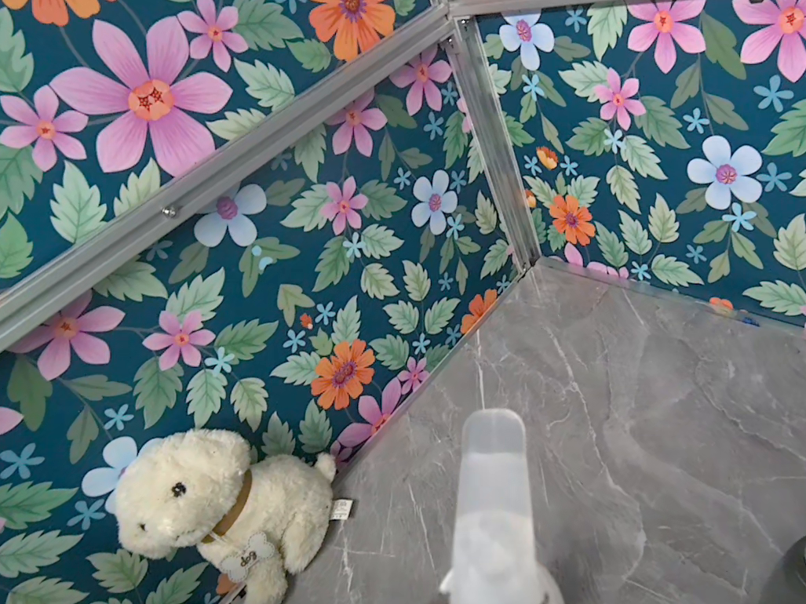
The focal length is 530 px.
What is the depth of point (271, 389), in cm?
68.6
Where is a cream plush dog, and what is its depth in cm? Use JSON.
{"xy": [190, 493], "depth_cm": 56.0}
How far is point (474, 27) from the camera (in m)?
0.705
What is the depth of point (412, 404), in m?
0.779
